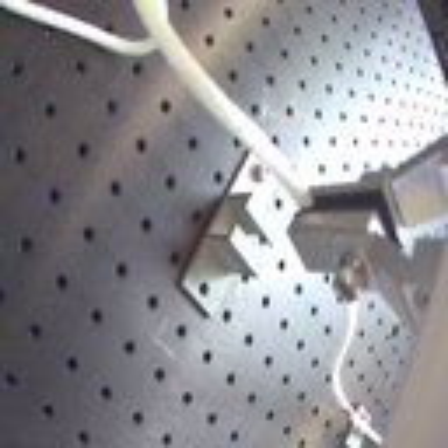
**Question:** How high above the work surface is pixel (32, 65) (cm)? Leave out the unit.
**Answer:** 0.0

